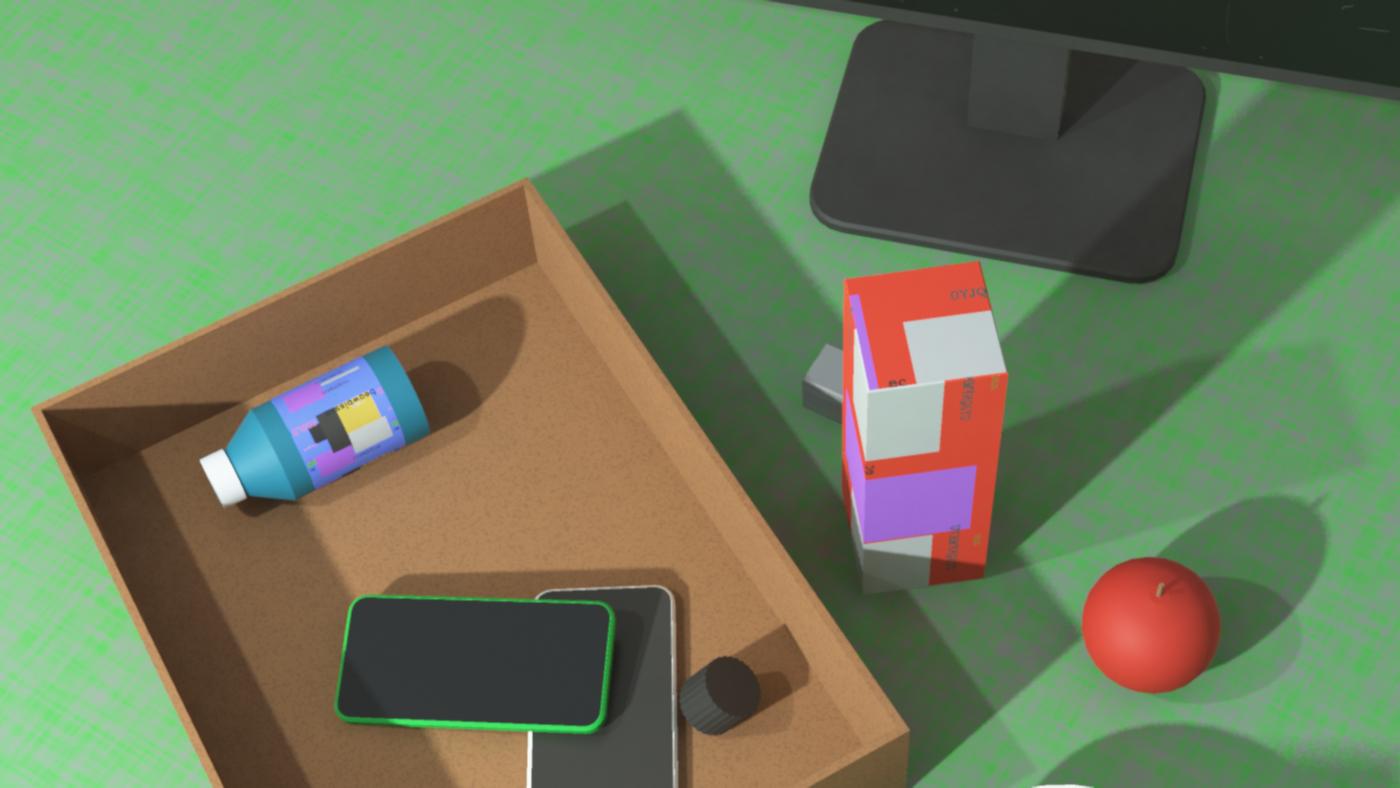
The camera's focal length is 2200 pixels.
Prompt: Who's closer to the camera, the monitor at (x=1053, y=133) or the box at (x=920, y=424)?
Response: the box

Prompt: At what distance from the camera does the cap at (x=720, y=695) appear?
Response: 43 inches

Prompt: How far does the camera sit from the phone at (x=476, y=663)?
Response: 45 inches

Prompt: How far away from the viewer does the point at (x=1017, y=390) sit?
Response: 49 inches

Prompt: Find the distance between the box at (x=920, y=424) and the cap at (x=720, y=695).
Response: 7 inches

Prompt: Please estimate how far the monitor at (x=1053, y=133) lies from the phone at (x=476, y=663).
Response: 19 inches

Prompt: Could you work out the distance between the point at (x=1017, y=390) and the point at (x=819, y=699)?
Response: 9 inches

